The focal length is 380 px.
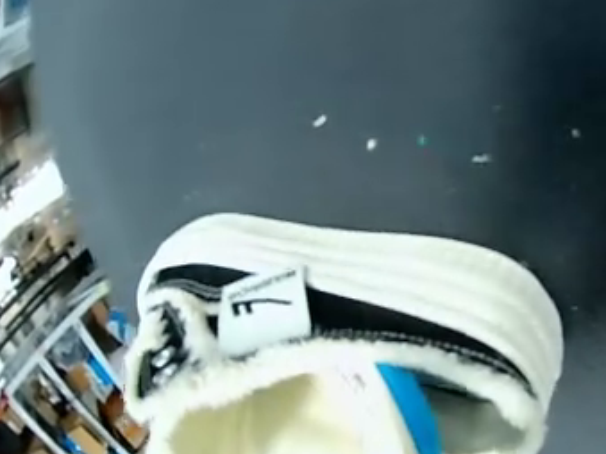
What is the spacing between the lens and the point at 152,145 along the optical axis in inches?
8.86

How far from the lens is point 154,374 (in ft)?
0.430

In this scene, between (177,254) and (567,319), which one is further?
(177,254)

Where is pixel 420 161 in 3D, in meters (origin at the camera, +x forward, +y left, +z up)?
(0.117, -0.037, 0.022)

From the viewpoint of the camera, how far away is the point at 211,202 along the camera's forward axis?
20.8 cm

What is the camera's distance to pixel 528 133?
90 mm

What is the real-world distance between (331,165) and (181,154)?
10.6 cm

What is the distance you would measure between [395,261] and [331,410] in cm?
8.2

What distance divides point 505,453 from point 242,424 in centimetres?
11.1

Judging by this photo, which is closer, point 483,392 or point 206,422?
point 483,392

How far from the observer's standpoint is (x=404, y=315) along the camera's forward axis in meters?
0.103

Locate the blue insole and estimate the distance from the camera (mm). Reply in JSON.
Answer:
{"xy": [412, 411], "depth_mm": 88}

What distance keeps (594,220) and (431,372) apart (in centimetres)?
6.7

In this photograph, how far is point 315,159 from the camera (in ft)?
0.482

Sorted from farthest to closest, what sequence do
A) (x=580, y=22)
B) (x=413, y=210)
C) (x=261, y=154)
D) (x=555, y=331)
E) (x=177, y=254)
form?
(x=177, y=254)
(x=261, y=154)
(x=413, y=210)
(x=555, y=331)
(x=580, y=22)

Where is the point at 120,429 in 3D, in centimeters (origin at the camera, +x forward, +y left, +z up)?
(257.4, 167.6, -146.6)

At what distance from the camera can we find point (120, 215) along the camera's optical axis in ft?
1.051

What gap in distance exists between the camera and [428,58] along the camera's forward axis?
0.100 meters
